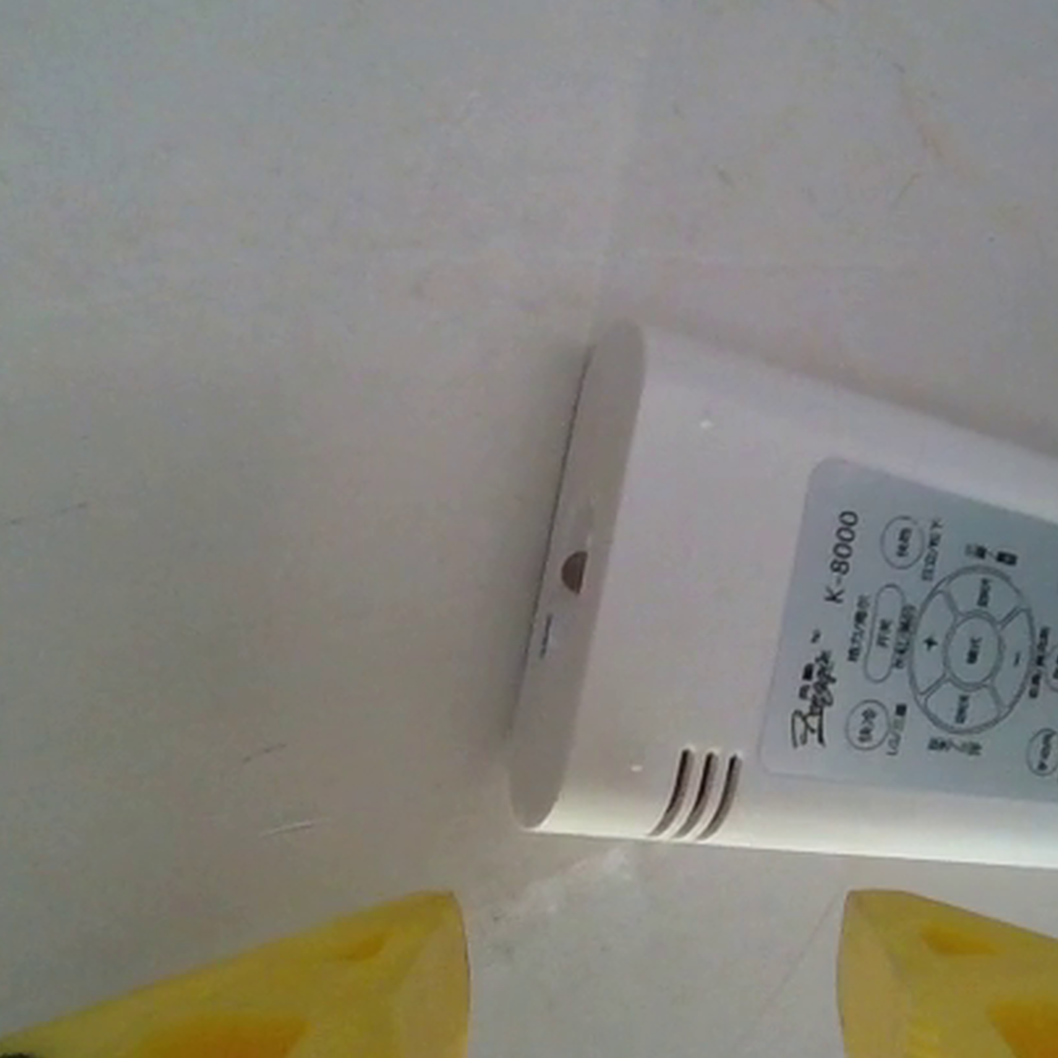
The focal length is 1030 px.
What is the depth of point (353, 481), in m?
0.108
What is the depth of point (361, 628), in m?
0.110
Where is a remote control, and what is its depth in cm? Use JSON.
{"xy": [688, 643], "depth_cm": 10.7}
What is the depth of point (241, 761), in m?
0.105
